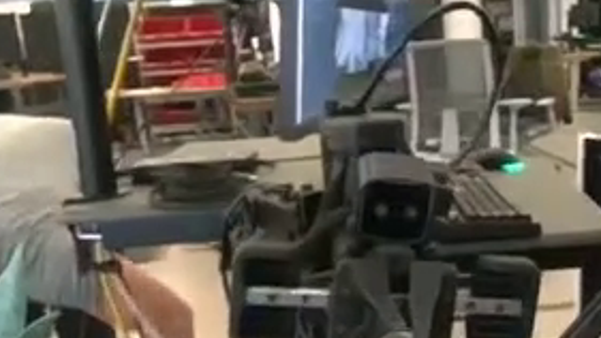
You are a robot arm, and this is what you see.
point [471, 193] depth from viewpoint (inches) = 40.9
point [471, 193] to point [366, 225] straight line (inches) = 25.6
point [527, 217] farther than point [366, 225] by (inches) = 18.0
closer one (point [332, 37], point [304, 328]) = point [304, 328]
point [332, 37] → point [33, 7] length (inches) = 190.0
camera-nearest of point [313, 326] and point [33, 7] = point [313, 326]
